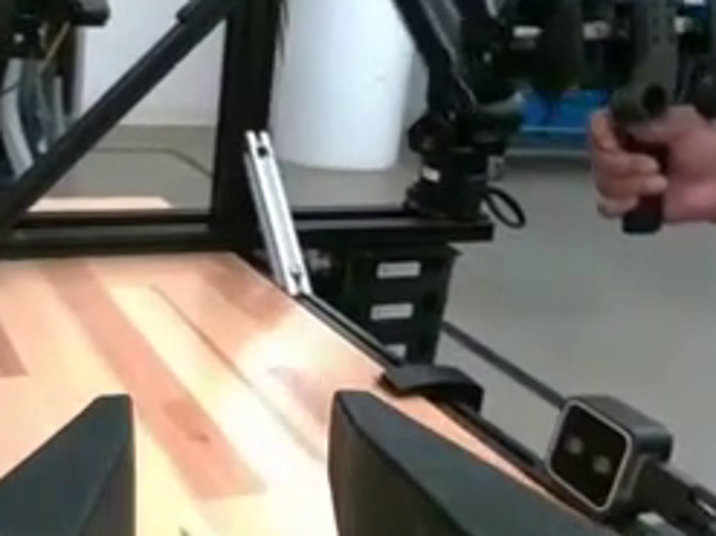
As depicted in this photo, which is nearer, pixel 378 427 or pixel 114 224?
pixel 378 427

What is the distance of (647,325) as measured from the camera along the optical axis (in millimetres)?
3505

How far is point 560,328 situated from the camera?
3.33 metres

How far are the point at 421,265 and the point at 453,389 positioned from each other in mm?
335

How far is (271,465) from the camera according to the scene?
0.50 m

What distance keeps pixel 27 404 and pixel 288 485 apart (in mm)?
159

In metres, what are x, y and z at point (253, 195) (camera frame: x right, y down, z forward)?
(-0.091, -0.062, 0.800)

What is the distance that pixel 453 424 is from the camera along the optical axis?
57.8 cm

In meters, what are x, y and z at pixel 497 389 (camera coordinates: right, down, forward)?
(0.377, 0.348, 2.817)

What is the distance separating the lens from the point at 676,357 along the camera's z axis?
10.617 feet

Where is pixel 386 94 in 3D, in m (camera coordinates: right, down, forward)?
(0.109, -0.786, 4.373)

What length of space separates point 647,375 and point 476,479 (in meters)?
3.11

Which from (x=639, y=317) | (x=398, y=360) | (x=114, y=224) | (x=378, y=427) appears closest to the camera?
(x=378, y=427)

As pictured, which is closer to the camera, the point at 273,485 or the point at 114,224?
the point at 273,485

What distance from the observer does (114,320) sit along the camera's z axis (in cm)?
64.7

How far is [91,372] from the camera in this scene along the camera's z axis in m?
0.56

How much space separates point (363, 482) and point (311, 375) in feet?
1.72

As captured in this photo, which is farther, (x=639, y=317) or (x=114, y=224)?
(x=639, y=317)

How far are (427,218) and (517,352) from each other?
2178 mm

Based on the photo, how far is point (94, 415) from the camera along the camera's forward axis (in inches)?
3.75

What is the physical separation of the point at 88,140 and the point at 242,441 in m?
0.33

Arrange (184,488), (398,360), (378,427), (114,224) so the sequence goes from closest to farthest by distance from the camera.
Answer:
(378,427) → (184,488) → (398,360) → (114,224)

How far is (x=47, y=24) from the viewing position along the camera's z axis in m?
1.90
